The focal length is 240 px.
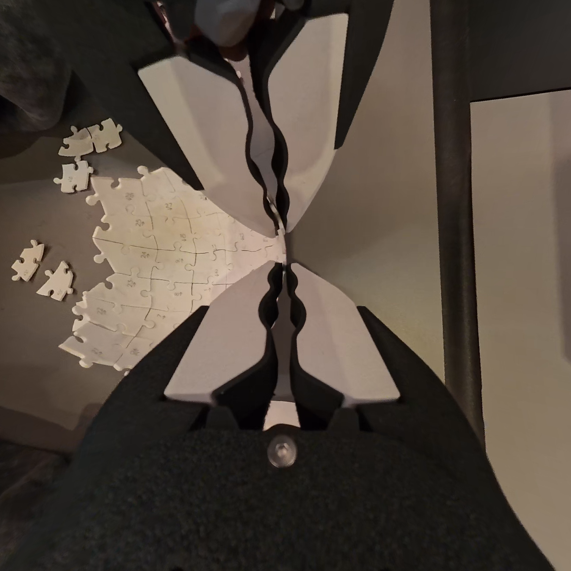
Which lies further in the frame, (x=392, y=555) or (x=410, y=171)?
(x=410, y=171)

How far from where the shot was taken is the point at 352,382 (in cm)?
6.7

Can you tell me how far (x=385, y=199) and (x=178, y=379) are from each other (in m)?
0.184

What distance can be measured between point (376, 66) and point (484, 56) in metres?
0.075

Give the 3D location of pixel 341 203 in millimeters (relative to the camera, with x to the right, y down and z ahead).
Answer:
(44, -65, 190)

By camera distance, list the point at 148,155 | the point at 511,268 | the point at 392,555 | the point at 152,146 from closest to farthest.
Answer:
the point at 392,555
the point at 152,146
the point at 511,268
the point at 148,155

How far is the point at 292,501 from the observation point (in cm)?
4.3

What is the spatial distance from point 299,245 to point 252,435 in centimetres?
15.7

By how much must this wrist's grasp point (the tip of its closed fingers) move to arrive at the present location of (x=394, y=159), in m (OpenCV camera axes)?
(0.084, -0.086, 0.041)

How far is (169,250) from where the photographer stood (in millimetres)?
180

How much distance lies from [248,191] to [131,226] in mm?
105

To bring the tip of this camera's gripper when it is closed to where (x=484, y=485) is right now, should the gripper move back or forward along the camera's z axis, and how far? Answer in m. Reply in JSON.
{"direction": "back", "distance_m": 0.095}

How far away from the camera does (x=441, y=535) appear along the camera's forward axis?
39mm

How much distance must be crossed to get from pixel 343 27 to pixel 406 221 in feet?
0.445

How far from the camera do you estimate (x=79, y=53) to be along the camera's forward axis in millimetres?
61

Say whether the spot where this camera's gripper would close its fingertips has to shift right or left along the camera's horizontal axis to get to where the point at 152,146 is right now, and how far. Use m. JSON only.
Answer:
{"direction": "left", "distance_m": 0.045}

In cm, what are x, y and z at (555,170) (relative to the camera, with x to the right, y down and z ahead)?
(18.7, -8.0, 16.6)

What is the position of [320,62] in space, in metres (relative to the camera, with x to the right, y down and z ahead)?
(0.011, -0.071, 0.077)

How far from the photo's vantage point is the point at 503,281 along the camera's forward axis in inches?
6.68

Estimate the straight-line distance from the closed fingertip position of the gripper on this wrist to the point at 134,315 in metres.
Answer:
0.109

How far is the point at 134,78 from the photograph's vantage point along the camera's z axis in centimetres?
6.8

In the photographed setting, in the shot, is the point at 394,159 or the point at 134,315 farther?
the point at 394,159

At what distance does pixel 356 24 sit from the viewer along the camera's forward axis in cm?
7.2

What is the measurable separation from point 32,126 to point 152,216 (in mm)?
197

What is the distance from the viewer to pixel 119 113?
7.2 centimetres

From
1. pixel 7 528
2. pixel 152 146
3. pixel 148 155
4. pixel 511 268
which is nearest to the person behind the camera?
pixel 152 146

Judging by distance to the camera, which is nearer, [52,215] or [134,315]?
[134,315]
